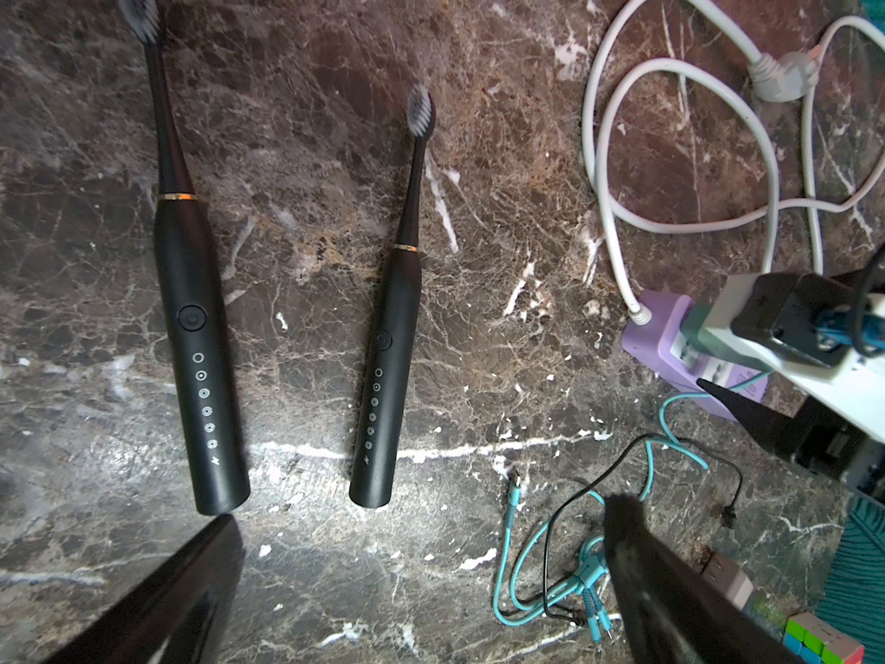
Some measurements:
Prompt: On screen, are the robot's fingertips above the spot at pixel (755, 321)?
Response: no

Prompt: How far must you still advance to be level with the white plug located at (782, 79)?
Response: around 29.2 centimetres

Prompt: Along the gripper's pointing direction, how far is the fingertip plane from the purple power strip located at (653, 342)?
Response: around 17.7 centimetres

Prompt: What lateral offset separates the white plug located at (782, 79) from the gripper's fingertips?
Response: right: 29.6 centimetres

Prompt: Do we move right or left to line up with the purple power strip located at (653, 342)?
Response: right

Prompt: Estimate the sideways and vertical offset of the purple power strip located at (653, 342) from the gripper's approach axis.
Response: right: 17.3 centimetres, down: 4.9 centimetres

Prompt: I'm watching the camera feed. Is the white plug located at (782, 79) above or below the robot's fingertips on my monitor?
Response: above

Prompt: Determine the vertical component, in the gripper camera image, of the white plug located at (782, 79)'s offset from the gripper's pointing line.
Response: up: 11.7 centimetres

